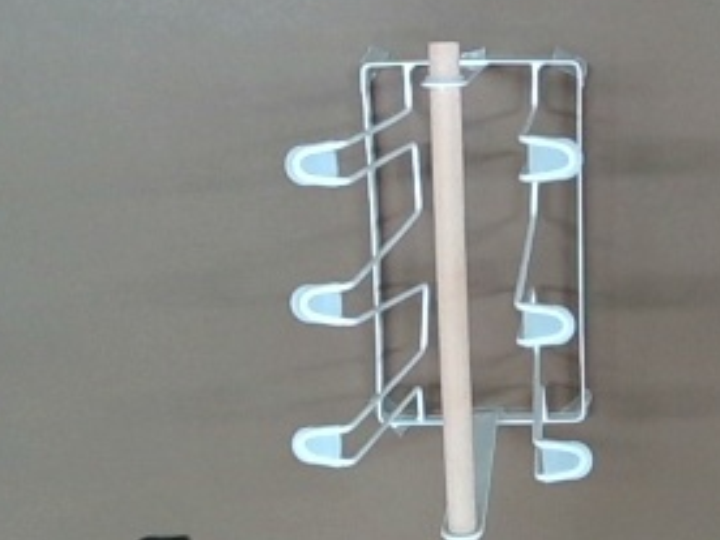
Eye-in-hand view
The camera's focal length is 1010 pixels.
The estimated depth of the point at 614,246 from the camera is 24.3 in.
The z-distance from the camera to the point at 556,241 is 24.5 in.
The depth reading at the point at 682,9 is 22.7 in.
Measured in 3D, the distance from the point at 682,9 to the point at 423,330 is 10.1 in.
